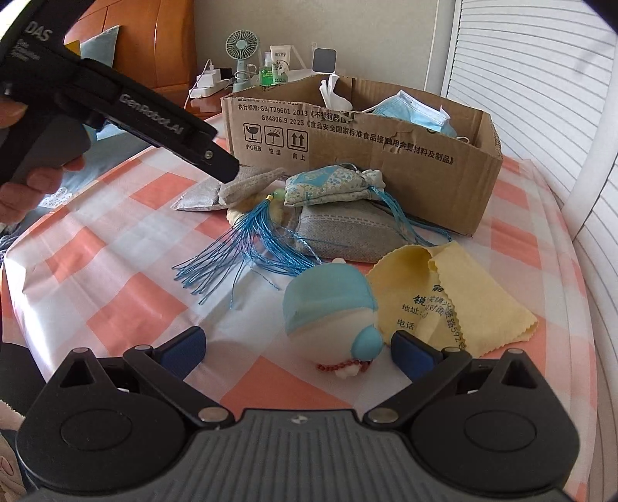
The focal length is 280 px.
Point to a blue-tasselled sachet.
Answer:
(332, 185)

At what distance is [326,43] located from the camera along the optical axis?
2.562ft

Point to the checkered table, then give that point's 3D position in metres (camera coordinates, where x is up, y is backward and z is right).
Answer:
(127,270), at (-0.004, -0.188, -0.128)

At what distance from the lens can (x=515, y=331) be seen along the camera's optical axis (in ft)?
0.452

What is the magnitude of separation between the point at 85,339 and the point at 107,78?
15.3cm

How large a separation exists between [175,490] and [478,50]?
0.957 m

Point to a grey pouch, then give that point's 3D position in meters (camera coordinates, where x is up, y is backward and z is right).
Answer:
[347, 235], at (0.020, -0.197, 0.033)

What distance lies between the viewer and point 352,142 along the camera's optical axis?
211 mm

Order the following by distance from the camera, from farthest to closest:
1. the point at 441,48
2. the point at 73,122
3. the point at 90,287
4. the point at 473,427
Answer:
the point at 441,48
the point at 90,287
the point at 73,122
the point at 473,427

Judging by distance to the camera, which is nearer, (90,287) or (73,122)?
(73,122)

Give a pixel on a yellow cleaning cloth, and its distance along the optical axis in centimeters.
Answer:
(455, 293), 14.4 centimeters

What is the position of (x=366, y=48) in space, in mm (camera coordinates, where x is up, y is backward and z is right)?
(757, -776, 234)

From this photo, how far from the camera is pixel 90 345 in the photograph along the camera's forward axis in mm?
141

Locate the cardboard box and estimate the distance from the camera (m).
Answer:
(386,154), 0.203 m

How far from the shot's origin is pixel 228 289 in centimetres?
17.7

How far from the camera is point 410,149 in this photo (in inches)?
7.50

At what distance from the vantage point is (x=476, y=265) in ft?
0.589

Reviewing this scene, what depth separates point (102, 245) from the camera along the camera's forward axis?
0.209 metres

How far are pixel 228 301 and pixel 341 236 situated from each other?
0.087 meters

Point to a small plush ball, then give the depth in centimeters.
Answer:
[330, 309], 11.4 centimeters

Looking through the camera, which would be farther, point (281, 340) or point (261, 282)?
point (261, 282)

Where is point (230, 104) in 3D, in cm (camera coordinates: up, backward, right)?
(15.4, -24.0, -6.6)

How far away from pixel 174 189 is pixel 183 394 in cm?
25.2
